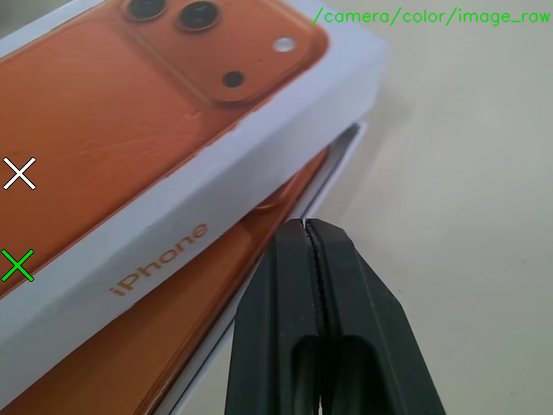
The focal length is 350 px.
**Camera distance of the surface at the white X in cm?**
Approximately 8.6 cm

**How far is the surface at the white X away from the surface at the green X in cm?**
Approximately 2.5 cm

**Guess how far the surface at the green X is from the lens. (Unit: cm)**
Approximately 7.6 cm

